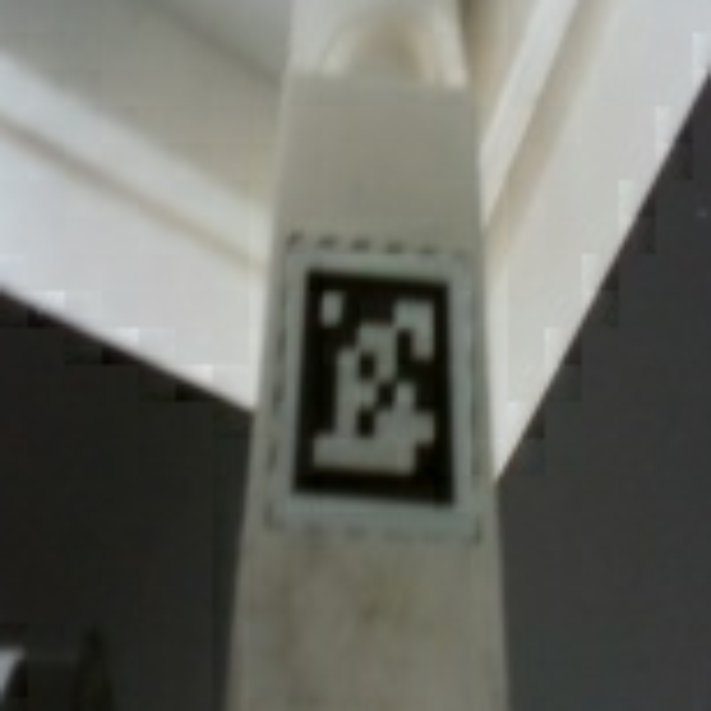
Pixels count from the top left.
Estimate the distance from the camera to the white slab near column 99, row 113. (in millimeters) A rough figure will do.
~133 mm.
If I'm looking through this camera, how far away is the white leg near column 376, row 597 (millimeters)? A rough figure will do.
~85 mm.
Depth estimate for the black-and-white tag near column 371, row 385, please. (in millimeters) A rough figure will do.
~95 mm.
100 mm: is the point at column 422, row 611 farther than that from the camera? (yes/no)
No.
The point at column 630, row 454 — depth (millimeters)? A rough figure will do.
~211 mm.
